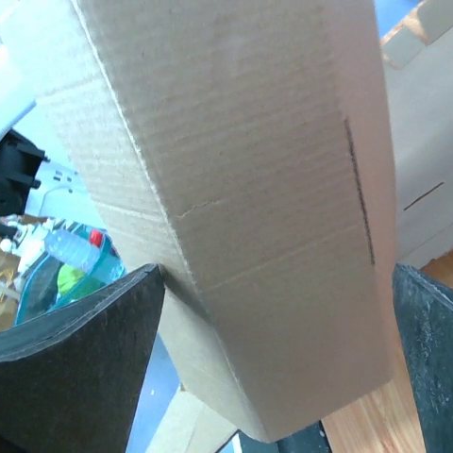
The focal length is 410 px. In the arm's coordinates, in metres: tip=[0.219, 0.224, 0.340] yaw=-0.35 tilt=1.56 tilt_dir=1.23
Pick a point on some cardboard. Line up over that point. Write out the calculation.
Cardboard: at (209, 99)
Spot straight below the gripper: (260, 272)
Gap right in the image ≈ 0.026 m, after correcting for the viewing angle (in raw pixels, the point is left of the landing spot)
Gap up in the image ≈ 0.020 m
Image right, in the arm's axes = (cos(yaw), sin(yaw)) = (cos(-0.35), sin(-0.35)) = (0.939, -0.343)
Image up, in the arm's axes = (-sin(yaw), cos(yaw)) = (0.343, 0.939)
Move = gap right × image right + gap up × image up = 0.026 × (0.939, -0.343) + 0.020 × (0.343, 0.939) = (0.031, 0.010) m
Goal = tip + move = (0.219, 0.224) + (0.031, 0.010) = (0.250, 0.234) m
Length of the move = √(0.031² + 0.010²) = 0.033 m
Lined up already (within 0.02 m)? 0.033 ≥ 0.02, so no
